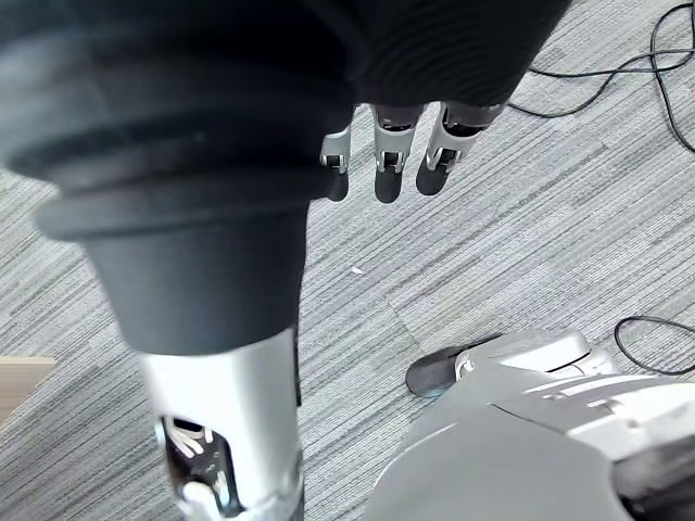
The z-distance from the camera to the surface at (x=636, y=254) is 561 millimeters.
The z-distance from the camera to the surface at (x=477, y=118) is 107 millimeters.
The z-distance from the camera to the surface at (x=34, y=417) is 734 millimeters.
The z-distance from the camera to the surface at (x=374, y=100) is 77 millimeters.
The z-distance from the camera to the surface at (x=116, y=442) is 678 millimeters.
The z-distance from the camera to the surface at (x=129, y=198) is 50 millimeters.
